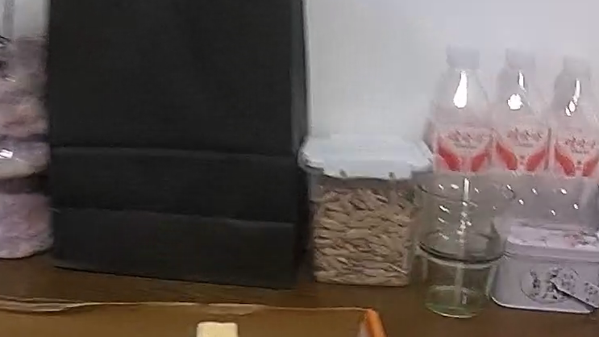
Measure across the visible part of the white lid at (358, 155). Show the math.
True size ≈ 12.0 cm
Opposite edges: (301, 153), (429, 159)
Size in pixels = √((429 − 301)² + (159 − 153)²) = 128 px
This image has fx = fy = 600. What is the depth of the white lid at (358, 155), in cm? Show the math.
Depth = focal length × true size ÷ size in pixels = 600 × 12.0 ÷ 128 = 56.2 cm
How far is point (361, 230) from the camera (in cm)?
54.5
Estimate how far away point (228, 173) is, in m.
0.555
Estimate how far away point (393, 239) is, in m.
0.540
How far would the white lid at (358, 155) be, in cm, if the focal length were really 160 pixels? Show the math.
Depth = focal length × true size ÷ size in pixels = 160 × 12.0 ÷ 128 = 15.0 cm
